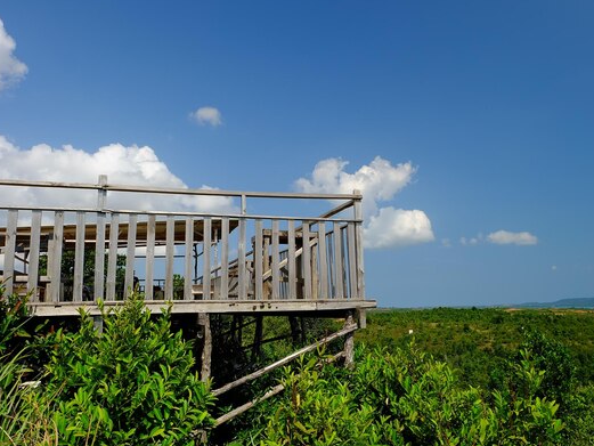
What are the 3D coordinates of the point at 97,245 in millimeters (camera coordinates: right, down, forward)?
(-2364, 273, 6148)

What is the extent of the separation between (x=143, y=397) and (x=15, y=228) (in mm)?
3633

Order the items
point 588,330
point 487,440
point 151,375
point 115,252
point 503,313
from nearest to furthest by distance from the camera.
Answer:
point 487,440, point 151,375, point 115,252, point 588,330, point 503,313

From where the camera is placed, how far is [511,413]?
320cm

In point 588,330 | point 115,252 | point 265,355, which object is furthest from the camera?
point 588,330

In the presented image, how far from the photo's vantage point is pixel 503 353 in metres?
22.1

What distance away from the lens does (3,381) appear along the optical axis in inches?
178

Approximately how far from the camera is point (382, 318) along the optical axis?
32.0 meters

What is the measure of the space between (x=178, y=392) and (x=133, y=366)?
41 centimetres

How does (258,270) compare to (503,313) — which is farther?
(503,313)

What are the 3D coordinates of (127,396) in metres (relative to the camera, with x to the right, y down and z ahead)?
(-1.17, 1.20, 3.56)

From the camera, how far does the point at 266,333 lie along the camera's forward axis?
1915 cm

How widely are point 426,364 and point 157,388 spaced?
6.46ft

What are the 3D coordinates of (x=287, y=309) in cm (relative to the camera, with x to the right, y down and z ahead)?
(-12, 116, 685)

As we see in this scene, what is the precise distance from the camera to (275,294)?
6.90 m

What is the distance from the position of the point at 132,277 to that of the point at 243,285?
1.40 meters

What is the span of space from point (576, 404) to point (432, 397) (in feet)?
26.4

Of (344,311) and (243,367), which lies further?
(243,367)

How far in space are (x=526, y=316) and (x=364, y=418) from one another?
29.6m

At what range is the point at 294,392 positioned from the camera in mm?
2965

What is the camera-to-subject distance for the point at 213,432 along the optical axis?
850 centimetres

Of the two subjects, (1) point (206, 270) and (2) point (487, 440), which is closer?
(2) point (487, 440)

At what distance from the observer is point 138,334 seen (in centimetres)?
384
